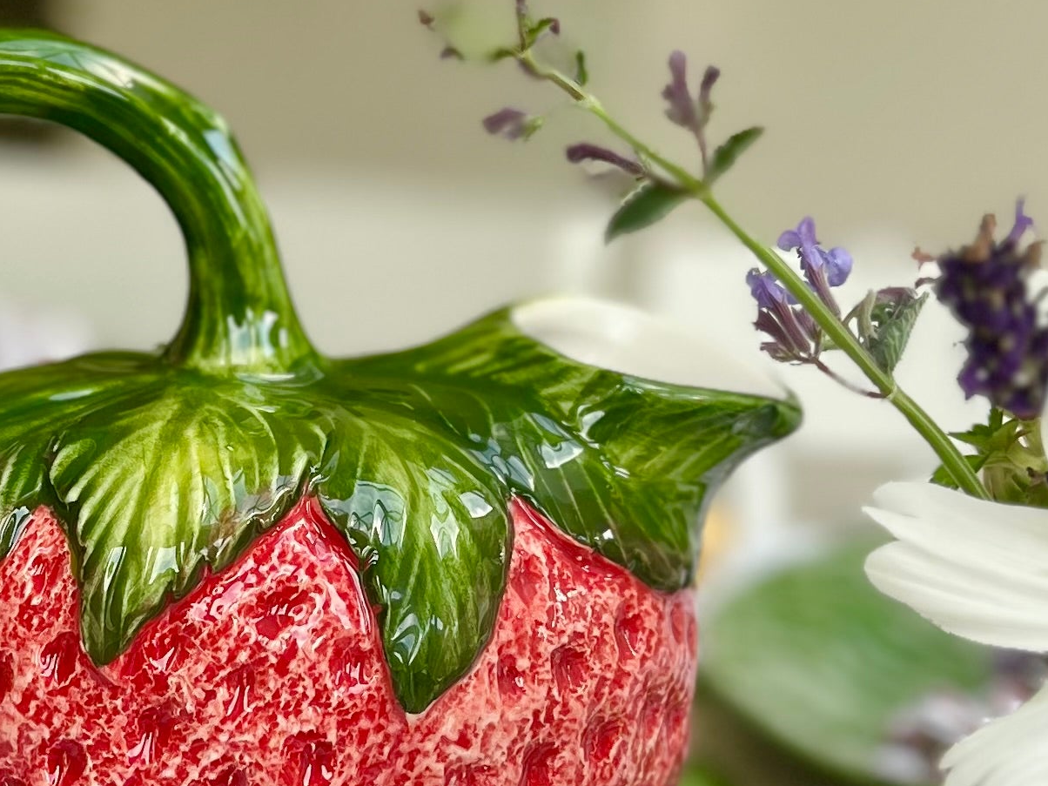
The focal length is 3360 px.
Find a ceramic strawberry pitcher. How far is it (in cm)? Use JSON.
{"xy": [205, 685], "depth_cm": 54.4}
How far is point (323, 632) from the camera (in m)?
0.55
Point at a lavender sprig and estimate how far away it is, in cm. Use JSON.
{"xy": [674, 184], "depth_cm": 53.0}
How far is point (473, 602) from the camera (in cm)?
55.0
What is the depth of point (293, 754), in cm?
54.6
